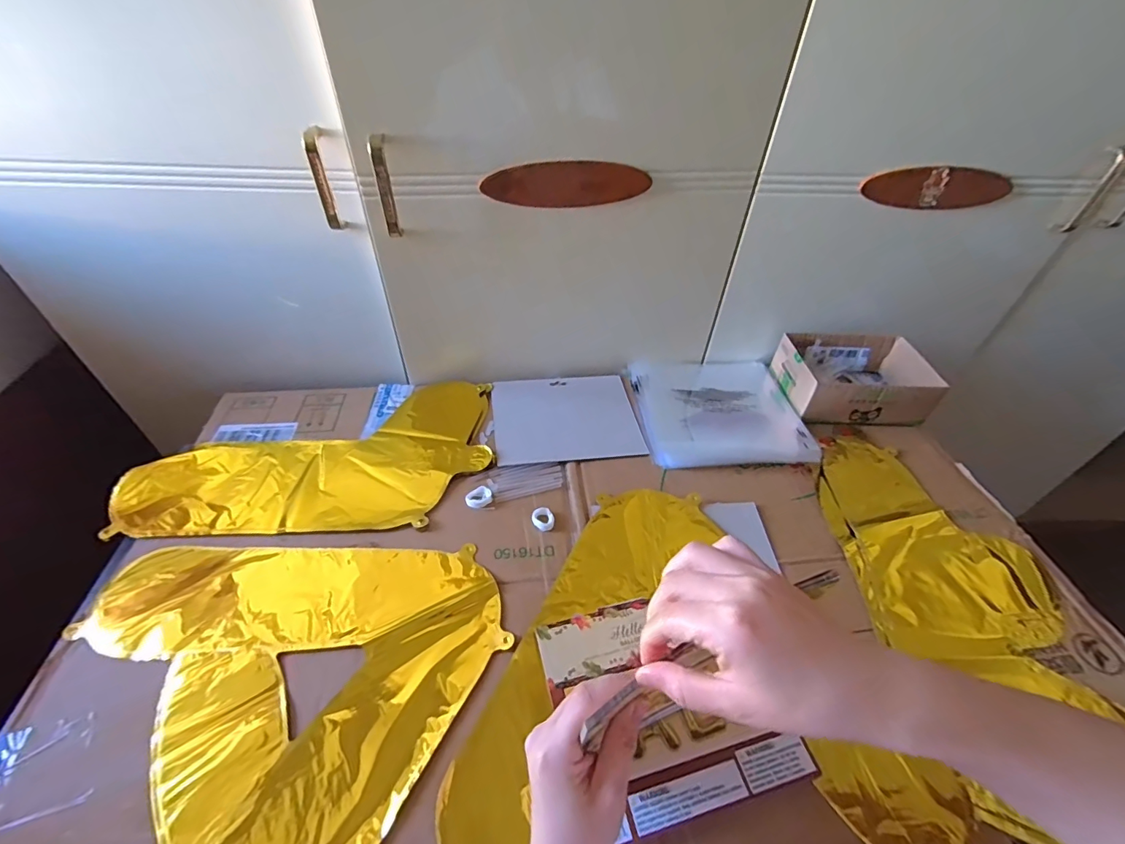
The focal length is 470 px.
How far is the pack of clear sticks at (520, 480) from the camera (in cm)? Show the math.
Opposite edges: (486, 482), (562, 469)
Actual size ~ 9.4 cm
Apparent size = sqrt((562 - 486)**2 + (482 - 469)**2) = 77 px
Depth = focal length * actual size / apparent size = 470 * 9.4 / 77 = 57.4 cm
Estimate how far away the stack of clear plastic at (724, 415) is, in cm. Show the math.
Opposite edges: (629, 368), (819, 461)
Actual size ~ 29.9 cm
Apparent size = sqrt((819 - 629)**2 + (461 - 368)**2) = 212 px
Depth = focal length * actual size / apparent size = 470 * 29.9 / 212 = 66.3 cm
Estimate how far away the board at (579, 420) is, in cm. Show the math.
Opposite edges: (492, 426), (636, 416)
Actual size ~ 19.9 cm
Apparent size = sqrt((636 - 492)**2 + (426 - 416)**2) = 144 px
Depth = focal length * actual size / apparent size = 470 * 19.9 / 144 = 65.0 cm
